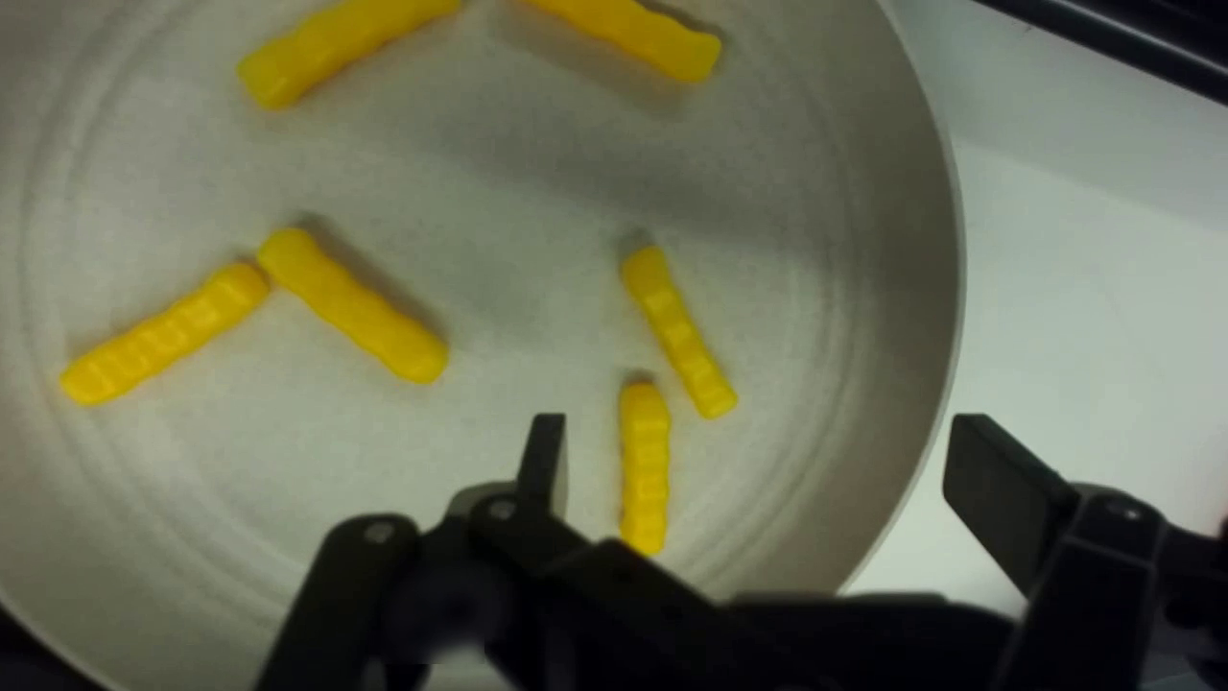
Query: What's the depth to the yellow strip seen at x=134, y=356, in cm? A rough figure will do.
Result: 17 cm
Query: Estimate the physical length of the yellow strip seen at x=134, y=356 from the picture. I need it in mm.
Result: 53 mm
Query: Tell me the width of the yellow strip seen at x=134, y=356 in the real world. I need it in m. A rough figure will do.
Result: 0.01 m
